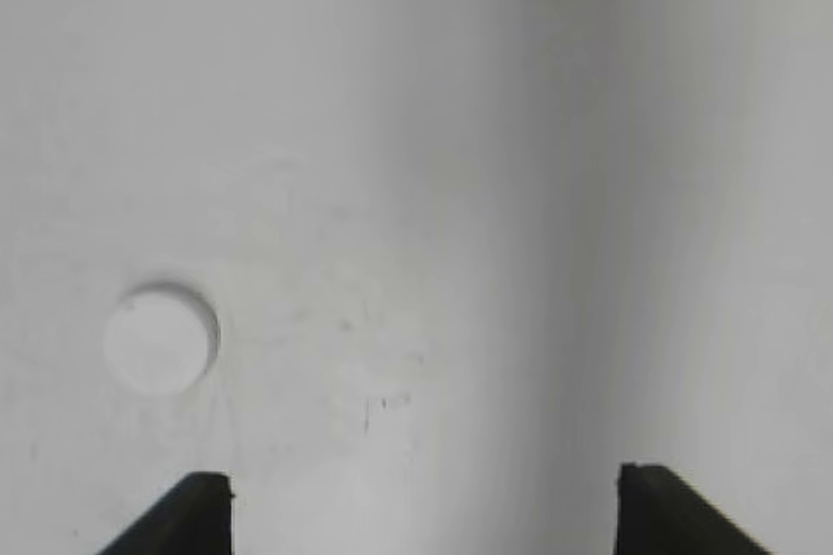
Can I get the width of the cap located at (164, 336)? No need to be exact. Say it as you would aloud.
Four centimetres
Work out how far the cap located at (164, 336) is from the camera's viewpoint. No need to be exact. Say it as you would aloud.
Thirty-two centimetres
